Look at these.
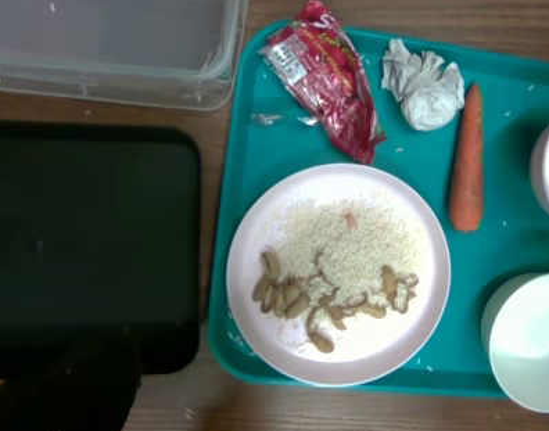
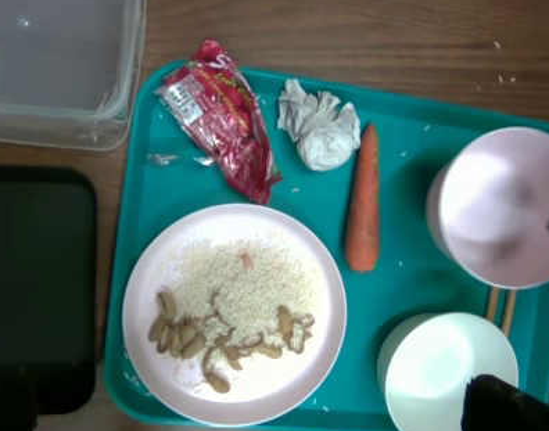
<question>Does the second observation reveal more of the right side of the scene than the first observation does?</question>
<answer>yes</answer>
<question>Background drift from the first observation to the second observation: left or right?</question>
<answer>left</answer>
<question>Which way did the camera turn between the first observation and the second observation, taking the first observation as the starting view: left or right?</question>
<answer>right</answer>
